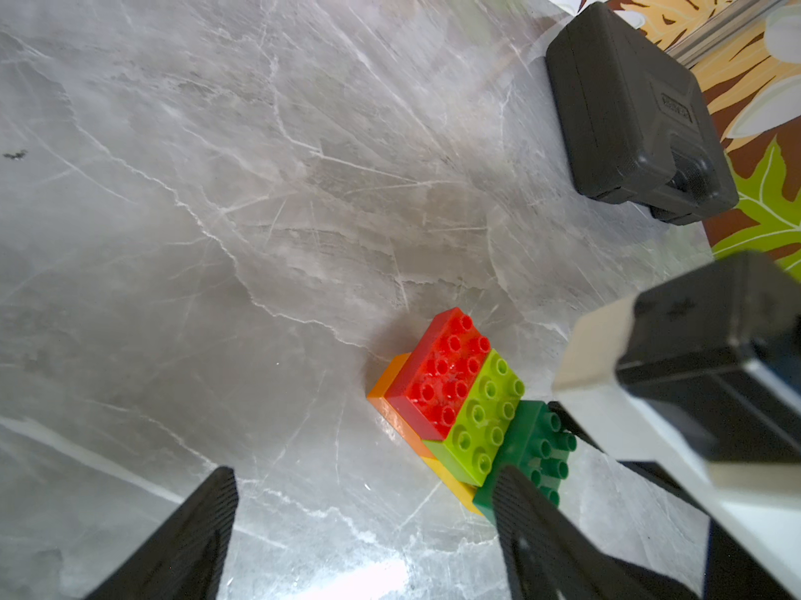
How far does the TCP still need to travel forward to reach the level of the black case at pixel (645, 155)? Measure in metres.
Approximately 0.269 m
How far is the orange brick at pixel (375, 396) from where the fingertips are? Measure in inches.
Approximately 3.8 in
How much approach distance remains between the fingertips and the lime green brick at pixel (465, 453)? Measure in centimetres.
Approximately 5.8 cm
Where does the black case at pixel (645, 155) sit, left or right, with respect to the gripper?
Right
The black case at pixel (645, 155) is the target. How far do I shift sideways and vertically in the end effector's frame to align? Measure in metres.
Right 0.259 m and up 0.057 m
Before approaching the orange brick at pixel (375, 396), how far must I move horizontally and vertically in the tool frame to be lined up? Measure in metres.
Right 0.006 m and down 0.045 m
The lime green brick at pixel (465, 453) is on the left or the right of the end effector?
Right
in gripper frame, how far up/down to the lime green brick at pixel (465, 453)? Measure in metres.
Down 0.058 m
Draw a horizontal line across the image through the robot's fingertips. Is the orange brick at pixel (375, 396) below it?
No
